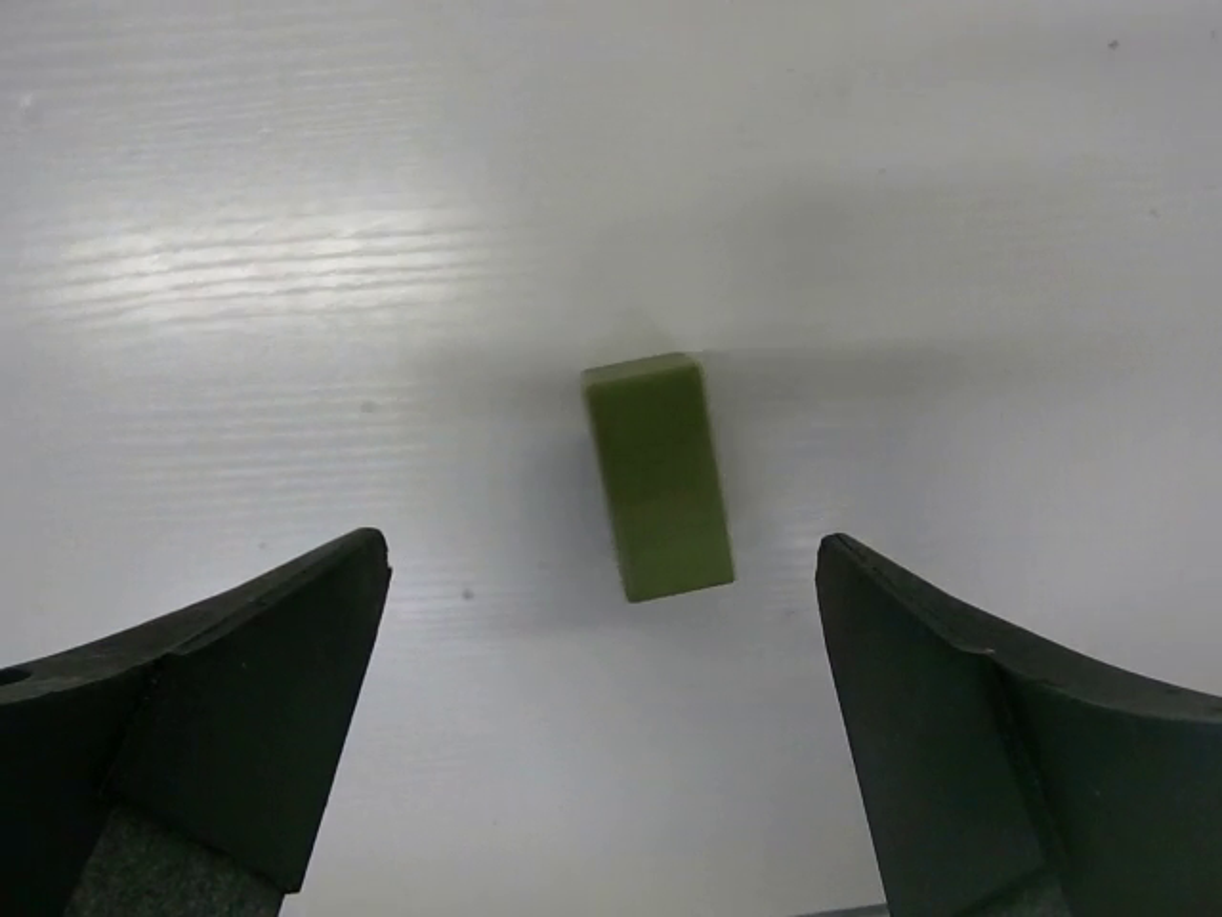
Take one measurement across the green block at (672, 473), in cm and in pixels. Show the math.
Actual span ≈ 2.9 cm
Edge pixels: (604, 487), (715, 465)
Span in pixels = sqrt((715 - 604)^2 + (487 - 465)^2) = 113 px
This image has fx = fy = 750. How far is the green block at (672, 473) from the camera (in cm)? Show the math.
Depth = focal length * actual span / span in pixels = 750 * 2.9 / 113 = 19.2 cm
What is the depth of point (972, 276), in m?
0.215
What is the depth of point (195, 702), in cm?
8.5
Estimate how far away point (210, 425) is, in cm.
20.6
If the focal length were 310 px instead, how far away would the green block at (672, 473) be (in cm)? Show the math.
Depth = focal length * actual span / span in pixels = 310 * 2.9 / 113 = 8.0 cm
